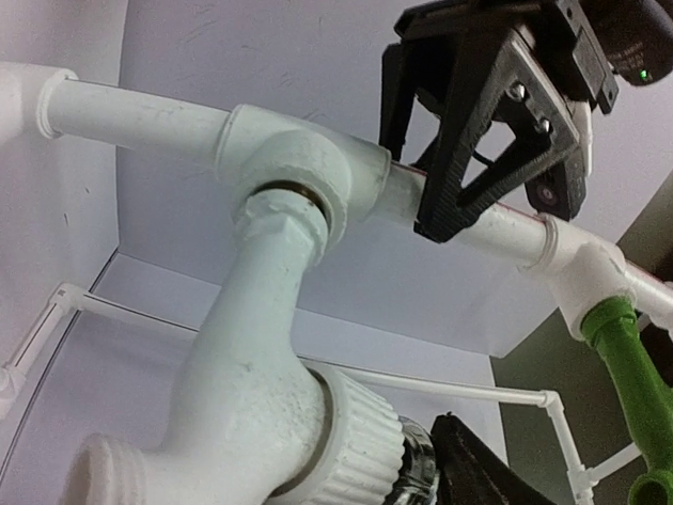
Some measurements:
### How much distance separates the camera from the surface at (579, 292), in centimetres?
around 14.7 centimetres

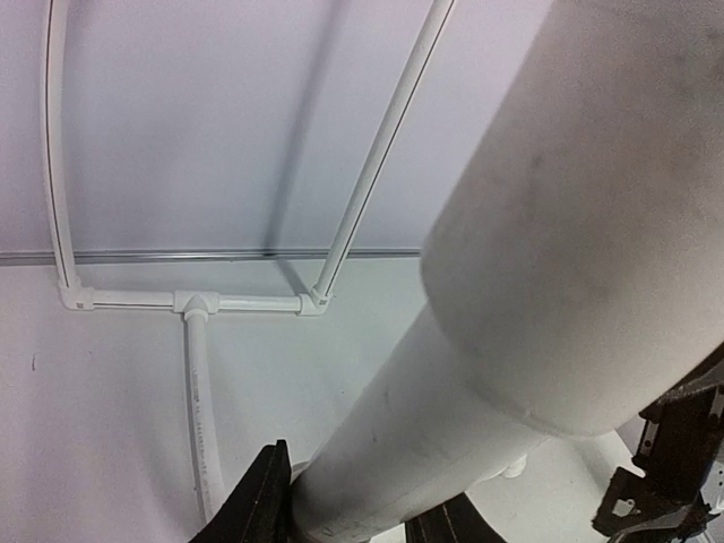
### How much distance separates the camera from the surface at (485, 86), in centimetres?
around 66.0 centimetres

